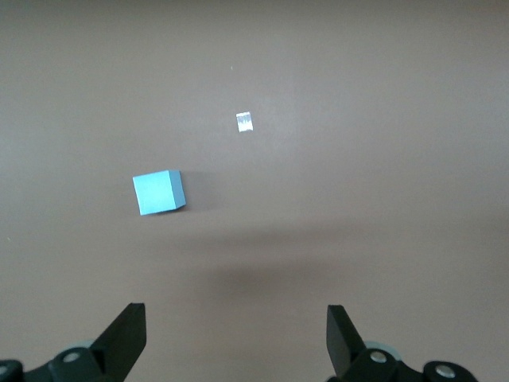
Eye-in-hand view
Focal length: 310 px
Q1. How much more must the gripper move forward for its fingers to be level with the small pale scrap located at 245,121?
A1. 15.1 in ahead.

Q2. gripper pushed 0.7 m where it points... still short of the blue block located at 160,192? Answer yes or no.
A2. no

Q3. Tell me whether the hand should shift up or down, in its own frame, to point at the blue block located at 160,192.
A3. Move up.

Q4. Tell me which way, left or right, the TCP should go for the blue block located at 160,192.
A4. Should be left.

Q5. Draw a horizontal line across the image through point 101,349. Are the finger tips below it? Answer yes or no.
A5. No.

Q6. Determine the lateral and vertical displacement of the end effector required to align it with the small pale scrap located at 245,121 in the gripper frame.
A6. It's 0.4 in left and 6.1 in up.

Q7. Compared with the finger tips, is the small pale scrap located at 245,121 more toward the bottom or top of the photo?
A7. The small pale scrap located at 245,121 is nearer the top of the photo than the finger tips.

